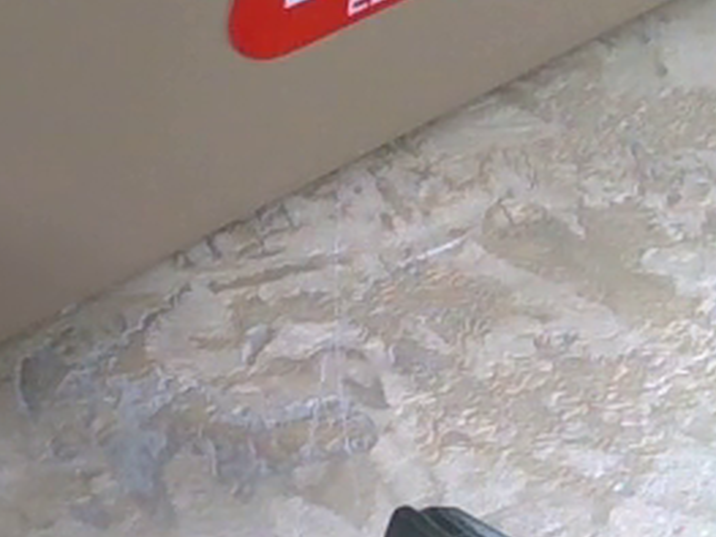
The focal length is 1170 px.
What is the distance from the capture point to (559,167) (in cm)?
25.4

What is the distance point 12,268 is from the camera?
186mm

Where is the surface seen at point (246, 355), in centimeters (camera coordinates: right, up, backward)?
(-2.2, -1.6, -22.1)

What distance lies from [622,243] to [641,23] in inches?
2.46

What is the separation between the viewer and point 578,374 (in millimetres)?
225

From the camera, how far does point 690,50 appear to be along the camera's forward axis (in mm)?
276

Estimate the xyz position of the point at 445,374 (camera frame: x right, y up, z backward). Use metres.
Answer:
(0.015, -0.020, -0.222)

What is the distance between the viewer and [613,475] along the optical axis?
213 mm

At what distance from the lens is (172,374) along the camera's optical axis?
216 mm

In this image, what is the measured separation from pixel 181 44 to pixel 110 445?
76 mm

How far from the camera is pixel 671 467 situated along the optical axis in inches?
8.48

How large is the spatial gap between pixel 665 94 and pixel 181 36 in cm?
13.2

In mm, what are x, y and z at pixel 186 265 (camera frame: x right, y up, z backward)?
(-35, 0, -231)

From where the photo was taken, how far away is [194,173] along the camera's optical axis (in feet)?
0.66

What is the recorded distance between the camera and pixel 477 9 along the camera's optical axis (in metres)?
0.22
